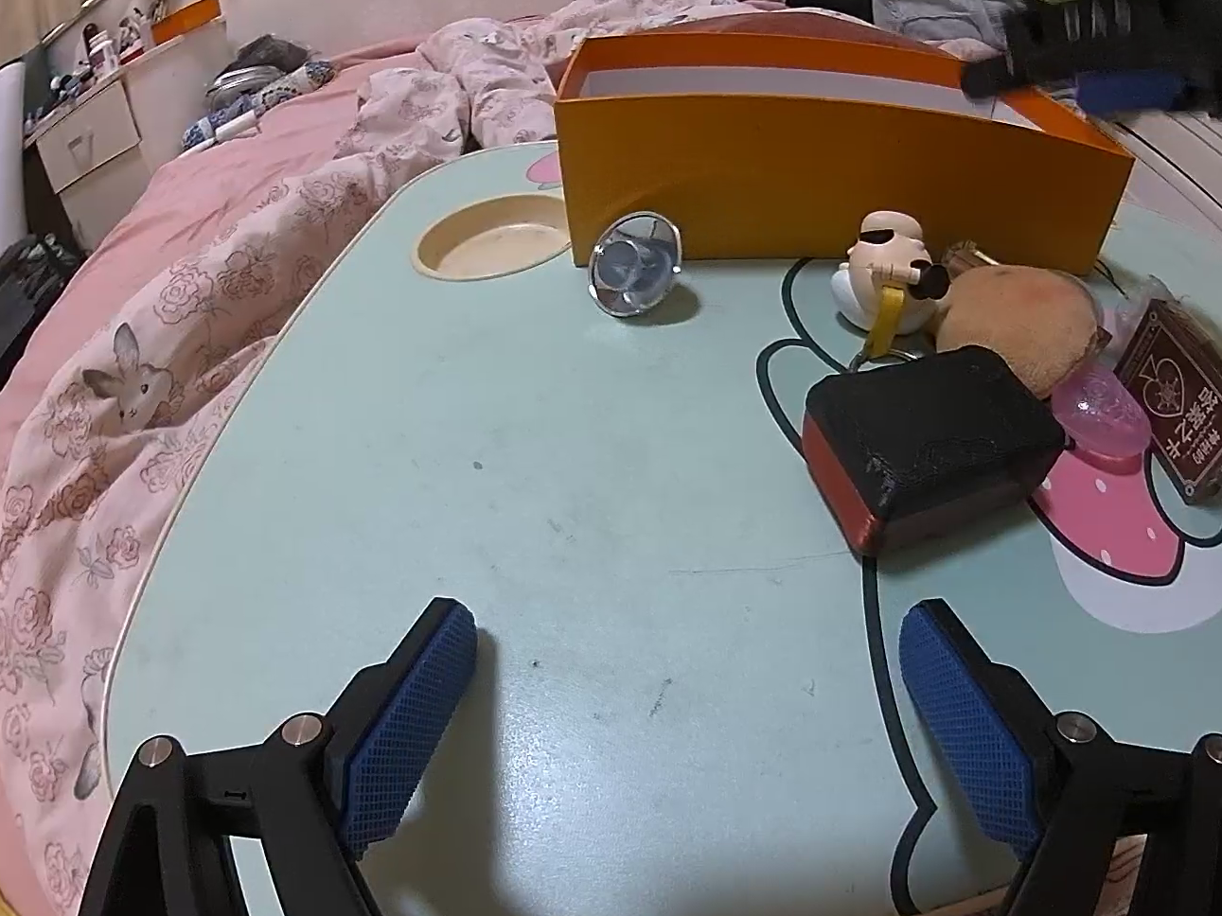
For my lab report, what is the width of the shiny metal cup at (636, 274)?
Around 2.9 cm.
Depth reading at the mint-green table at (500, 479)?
Around 14.7 cm.
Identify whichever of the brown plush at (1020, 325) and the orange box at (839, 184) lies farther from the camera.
The orange box.
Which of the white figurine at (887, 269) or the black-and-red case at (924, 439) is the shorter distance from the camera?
The black-and-red case.
